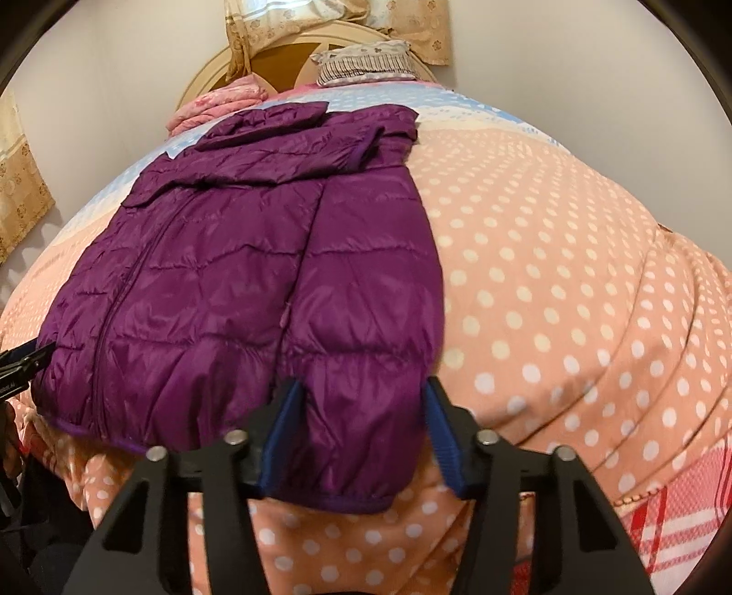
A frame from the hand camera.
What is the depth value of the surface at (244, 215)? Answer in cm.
17.6 cm
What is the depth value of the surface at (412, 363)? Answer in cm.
10.8 cm
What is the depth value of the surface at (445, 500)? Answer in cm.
8.8 cm
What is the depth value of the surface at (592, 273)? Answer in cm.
13.2 cm
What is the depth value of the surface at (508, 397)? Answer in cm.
10.5 cm
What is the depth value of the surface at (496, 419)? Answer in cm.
10.3 cm
